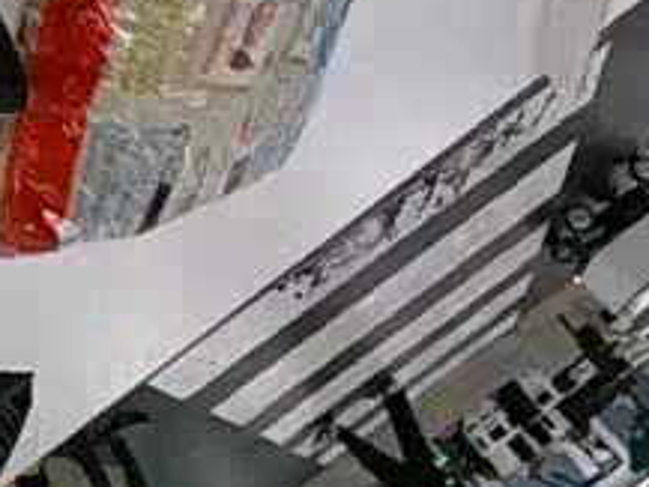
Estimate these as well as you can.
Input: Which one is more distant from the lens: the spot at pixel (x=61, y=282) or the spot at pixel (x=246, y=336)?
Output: It's the spot at pixel (x=246, y=336).
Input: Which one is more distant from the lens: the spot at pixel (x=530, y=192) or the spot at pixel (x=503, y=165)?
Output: It's the spot at pixel (x=530, y=192).
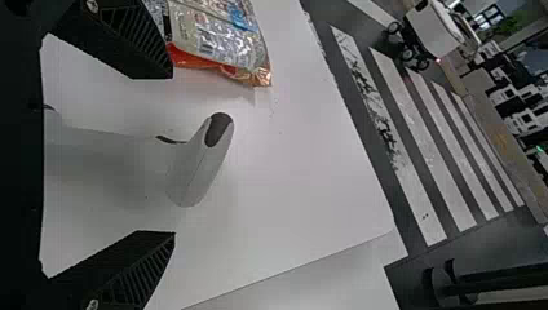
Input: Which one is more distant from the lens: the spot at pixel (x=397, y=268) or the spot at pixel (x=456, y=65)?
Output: It's the spot at pixel (x=456, y=65).
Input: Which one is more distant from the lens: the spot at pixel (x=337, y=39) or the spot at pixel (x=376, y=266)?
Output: It's the spot at pixel (x=337, y=39).
